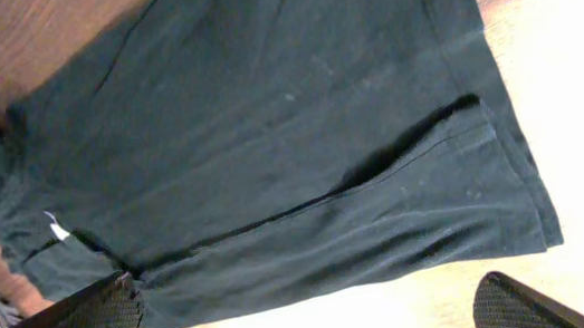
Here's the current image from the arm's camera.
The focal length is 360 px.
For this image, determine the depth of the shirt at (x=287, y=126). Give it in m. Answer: around 0.253 metres
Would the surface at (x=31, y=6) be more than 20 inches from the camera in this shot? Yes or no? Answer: no
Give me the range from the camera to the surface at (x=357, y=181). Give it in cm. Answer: around 25.7 centimetres
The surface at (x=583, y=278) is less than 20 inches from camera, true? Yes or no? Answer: yes
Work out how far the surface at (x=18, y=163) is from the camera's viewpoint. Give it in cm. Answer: around 36.1 centimetres
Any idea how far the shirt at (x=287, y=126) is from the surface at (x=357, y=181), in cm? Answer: around 6.3 centimetres
